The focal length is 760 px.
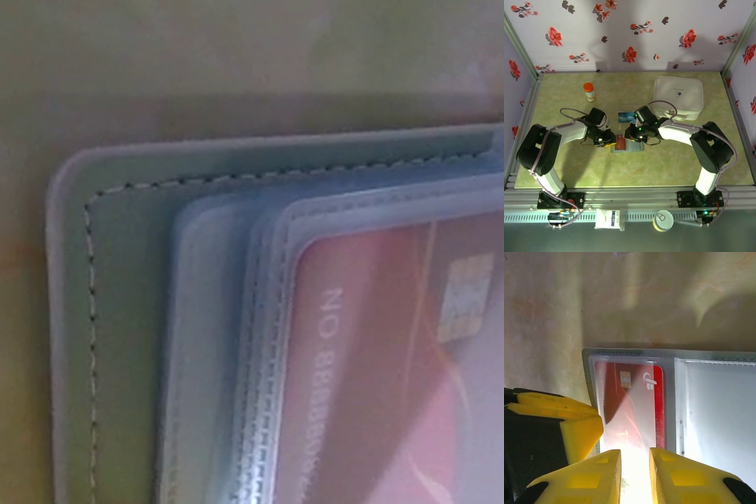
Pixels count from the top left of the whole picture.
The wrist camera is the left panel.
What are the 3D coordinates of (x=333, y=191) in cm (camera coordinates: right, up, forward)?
(0.8, 0.6, 7.9)

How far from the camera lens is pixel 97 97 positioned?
0.073m

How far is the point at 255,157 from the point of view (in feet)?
0.271

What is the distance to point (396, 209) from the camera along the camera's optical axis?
0.083 m

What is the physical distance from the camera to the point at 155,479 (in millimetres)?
85

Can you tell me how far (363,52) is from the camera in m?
0.089

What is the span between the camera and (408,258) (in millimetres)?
86

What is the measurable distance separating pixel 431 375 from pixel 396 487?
0.016m

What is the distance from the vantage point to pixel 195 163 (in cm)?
7.8

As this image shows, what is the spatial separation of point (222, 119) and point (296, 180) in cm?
1.0

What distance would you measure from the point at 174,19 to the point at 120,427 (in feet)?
0.138

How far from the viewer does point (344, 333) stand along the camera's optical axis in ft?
0.272

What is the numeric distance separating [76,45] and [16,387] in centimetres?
3.4

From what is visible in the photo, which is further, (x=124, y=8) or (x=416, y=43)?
(x=416, y=43)

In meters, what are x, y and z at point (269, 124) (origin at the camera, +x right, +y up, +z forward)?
(0.002, 0.014, 0.085)

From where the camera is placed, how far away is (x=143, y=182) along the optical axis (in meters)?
0.075

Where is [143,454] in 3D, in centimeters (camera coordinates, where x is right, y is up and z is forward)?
(-1.2, -2.3, 8.3)
